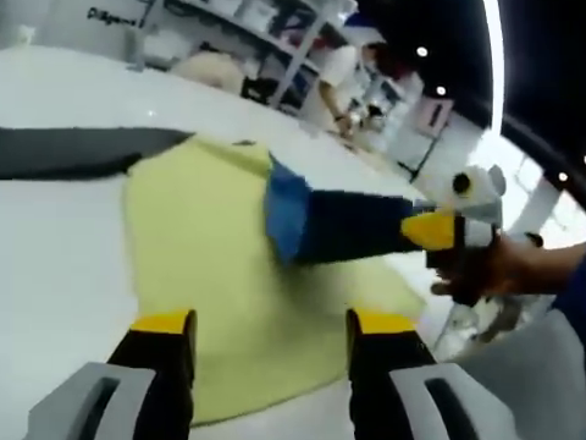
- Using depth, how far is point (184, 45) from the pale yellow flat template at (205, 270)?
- 2.529 meters
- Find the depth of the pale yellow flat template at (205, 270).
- 0.207 meters
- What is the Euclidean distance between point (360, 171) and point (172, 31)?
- 2.332 meters
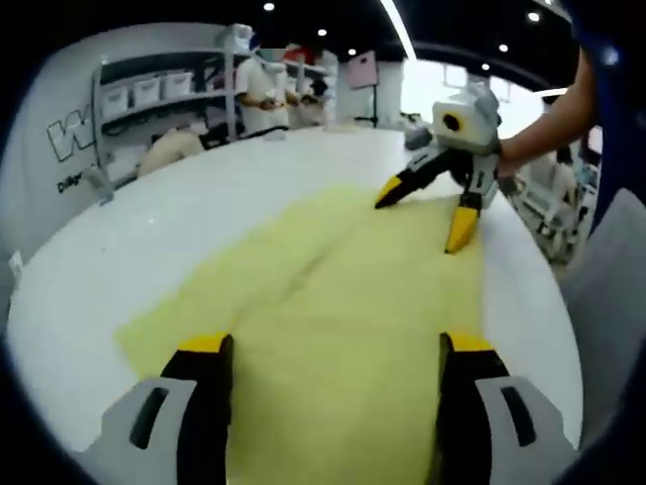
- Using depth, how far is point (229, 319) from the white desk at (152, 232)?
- 0.144 meters
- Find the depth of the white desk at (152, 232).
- 0.164 meters
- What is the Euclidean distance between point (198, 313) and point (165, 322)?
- 0.024 meters
